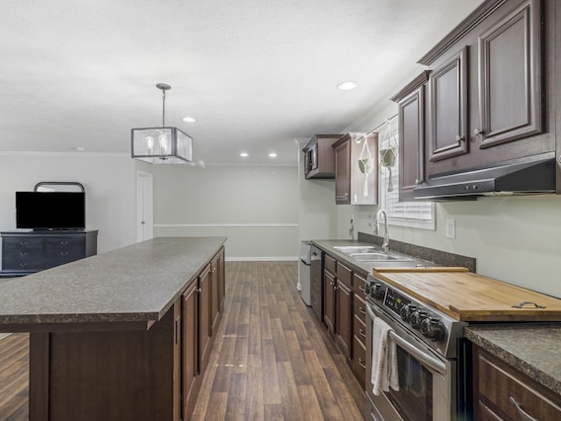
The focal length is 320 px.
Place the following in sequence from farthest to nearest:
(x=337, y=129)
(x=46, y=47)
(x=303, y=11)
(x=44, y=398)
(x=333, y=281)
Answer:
(x=337, y=129) > (x=333, y=281) > (x=46, y=47) > (x=303, y=11) > (x=44, y=398)

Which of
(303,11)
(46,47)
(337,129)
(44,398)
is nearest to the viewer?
(44,398)

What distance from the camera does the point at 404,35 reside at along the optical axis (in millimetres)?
2059

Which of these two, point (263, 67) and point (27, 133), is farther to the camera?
point (27, 133)

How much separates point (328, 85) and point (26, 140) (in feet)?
16.8

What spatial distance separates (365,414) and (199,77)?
279 cm

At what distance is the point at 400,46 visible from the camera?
2.21 metres

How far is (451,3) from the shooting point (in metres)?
1.75

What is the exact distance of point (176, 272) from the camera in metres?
1.95

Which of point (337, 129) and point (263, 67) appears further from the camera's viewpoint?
point (337, 129)

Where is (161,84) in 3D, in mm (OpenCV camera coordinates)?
(-1059, -1118, 2789)

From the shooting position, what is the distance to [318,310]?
3.66 meters

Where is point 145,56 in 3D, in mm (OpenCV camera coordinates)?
(-986, -1122, 2291)

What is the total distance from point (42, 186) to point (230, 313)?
499 cm

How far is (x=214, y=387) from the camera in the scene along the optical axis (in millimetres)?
2336

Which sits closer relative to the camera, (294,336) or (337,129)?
(294,336)

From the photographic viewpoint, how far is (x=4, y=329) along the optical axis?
1.14 metres

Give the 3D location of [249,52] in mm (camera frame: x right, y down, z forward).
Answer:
(-223, -1120, 2251)

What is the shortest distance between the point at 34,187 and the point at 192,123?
4.38 meters

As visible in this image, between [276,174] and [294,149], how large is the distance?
6.44 ft

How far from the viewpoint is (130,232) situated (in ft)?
21.1

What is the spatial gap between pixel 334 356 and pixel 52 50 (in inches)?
129

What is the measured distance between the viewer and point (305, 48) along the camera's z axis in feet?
7.24
